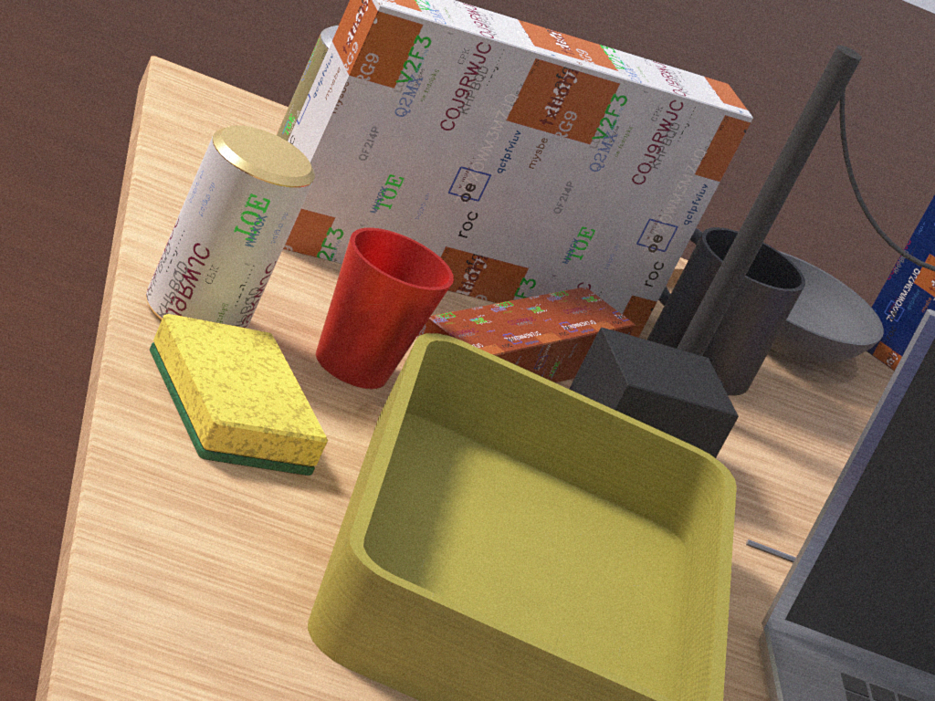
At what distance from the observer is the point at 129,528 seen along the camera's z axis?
1.454 meters

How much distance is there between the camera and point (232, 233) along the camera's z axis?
5.344 feet

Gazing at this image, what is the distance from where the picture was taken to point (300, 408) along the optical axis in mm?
1590

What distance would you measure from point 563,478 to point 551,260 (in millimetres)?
235

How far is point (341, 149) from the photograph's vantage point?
1.799m

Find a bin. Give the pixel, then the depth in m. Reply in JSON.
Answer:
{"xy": [527, 545], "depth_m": 1.615}

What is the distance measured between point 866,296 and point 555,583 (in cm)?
315.0

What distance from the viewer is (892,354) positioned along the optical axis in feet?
6.891

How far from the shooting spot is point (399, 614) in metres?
1.410

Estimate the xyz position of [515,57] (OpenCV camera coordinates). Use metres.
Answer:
(0.032, -0.193, 1.796)

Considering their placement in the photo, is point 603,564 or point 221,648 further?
point 603,564

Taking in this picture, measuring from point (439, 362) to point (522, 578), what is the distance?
168 millimetres

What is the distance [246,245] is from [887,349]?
65.6 centimetres

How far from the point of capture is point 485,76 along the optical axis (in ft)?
5.898

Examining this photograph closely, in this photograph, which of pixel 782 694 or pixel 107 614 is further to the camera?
pixel 782 694

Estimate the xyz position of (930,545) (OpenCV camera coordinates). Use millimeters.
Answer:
(275, 116, 1618)

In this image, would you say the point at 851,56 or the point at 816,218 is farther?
the point at 816,218

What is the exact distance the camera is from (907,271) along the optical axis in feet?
6.836

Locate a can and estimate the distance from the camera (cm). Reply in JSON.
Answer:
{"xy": [231, 227], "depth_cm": 162.8}
